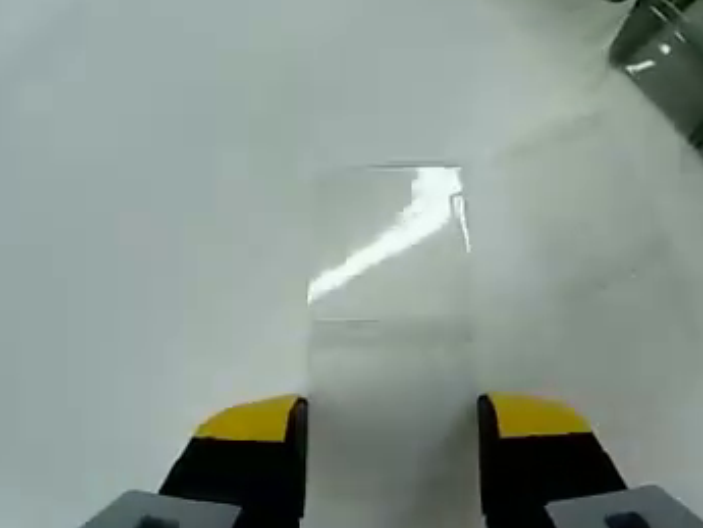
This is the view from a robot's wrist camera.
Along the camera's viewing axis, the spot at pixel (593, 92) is 146 millimeters out.
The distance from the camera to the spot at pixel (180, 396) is 135 millimeters.
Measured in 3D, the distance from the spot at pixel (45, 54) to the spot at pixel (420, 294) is 243 millimeters.
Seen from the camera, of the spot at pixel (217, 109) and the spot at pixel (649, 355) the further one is the spot at pixel (217, 109).
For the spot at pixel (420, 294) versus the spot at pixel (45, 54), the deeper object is the spot at pixel (45, 54).
